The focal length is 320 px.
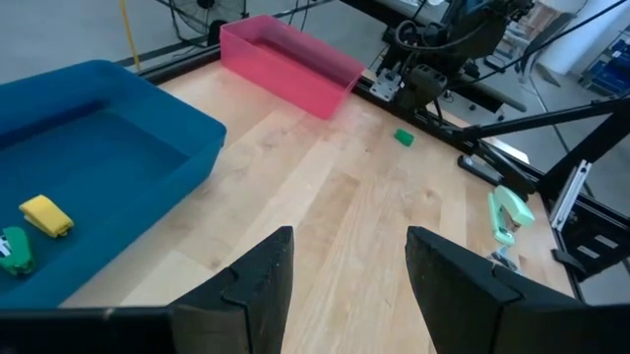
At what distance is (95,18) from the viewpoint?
2176mm

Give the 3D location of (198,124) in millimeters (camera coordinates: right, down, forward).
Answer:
(-143, -67, 382)

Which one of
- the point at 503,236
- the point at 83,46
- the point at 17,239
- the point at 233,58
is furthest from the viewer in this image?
the point at 83,46

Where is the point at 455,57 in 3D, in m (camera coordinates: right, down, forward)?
(0.223, -0.200, 0.514)

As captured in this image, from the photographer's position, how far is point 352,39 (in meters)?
3.552

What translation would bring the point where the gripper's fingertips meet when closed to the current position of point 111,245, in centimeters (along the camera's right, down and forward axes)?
(-18.6, 3.6, 16.0)

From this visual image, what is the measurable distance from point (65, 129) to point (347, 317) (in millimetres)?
386

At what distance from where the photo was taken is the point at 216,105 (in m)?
0.508

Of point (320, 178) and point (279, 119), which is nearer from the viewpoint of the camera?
point (320, 178)

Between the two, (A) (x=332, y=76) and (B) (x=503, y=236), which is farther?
(A) (x=332, y=76)

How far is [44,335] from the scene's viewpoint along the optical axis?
0.118 ft

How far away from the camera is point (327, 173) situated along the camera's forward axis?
485 millimetres

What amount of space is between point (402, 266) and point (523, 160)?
57.8cm

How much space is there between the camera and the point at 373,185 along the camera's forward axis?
1.651 feet

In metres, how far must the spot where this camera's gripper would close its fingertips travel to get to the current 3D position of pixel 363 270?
0.286

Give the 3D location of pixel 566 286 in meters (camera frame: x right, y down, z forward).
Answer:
(0.389, 0.166, 0.493)

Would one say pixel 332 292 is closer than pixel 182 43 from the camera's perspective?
Yes

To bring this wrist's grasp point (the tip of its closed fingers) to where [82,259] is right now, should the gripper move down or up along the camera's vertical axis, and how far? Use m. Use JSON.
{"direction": "down", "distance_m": 0.041}

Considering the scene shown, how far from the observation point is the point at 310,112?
59.1 centimetres

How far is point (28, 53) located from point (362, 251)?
7.220 ft

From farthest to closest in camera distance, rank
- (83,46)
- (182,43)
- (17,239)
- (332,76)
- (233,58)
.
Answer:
(182,43) > (83,46) > (332,76) > (233,58) > (17,239)

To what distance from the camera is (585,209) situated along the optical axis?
67.9 centimetres

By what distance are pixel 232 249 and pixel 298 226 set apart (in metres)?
0.087

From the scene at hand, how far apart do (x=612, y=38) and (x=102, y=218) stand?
22.240ft

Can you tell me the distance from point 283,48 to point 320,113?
0.765ft

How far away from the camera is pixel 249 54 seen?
56.4cm

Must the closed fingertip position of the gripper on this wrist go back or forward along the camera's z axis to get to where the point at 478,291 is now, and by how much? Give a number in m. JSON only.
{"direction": "back", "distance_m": 0.045}
